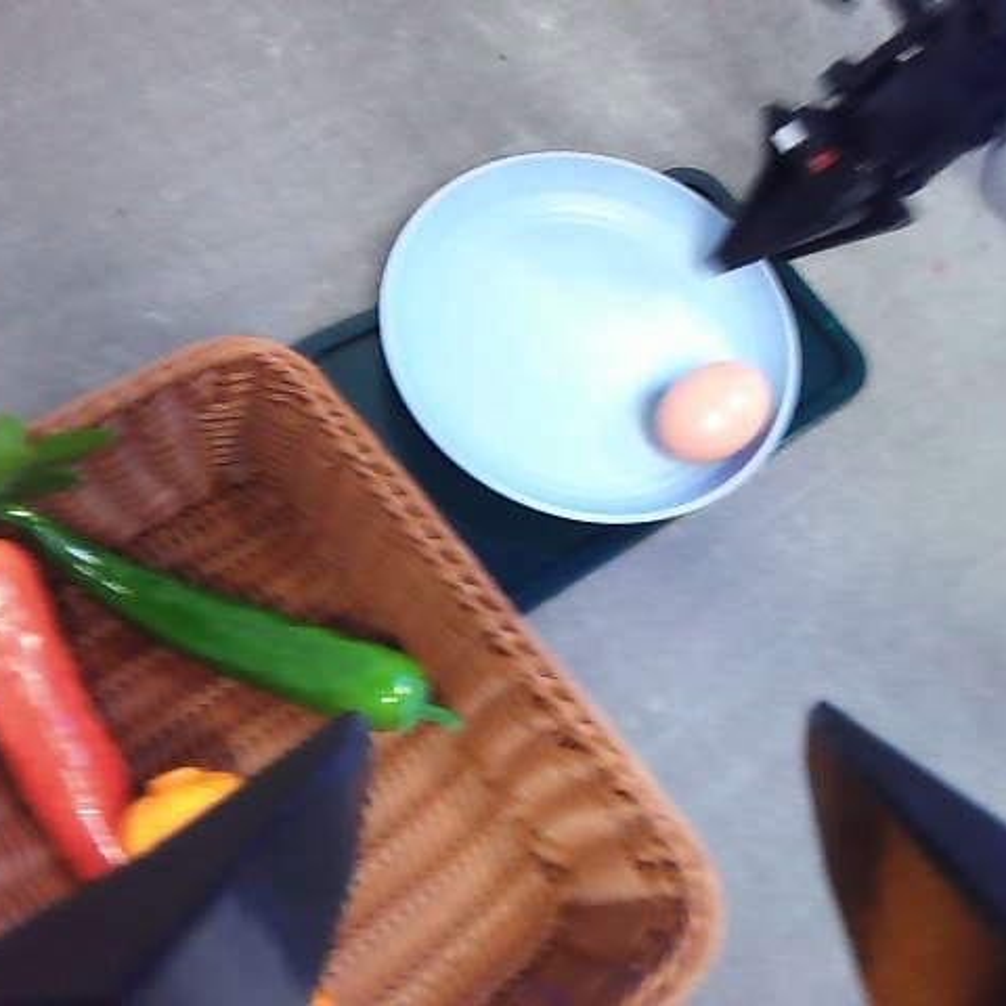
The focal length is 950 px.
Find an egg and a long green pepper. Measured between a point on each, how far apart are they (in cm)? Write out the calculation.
Egg: at (711, 409), depth ≈ 44.5 cm
Long green pepper: at (237, 640), depth ≈ 35.9 cm
Difference in the image plane ≈ 21.1 cm
Depth difference = 44.5 - 35.9 = 8.6 cm
Total distance = √(difference in the image plane² + depth difference²) = √(21.1² + 8.6²) = 22.8 cm
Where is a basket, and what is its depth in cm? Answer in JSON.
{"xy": [533, 732], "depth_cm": 35.5}
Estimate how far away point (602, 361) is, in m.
0.481
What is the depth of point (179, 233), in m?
0.465
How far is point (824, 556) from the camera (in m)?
0.465
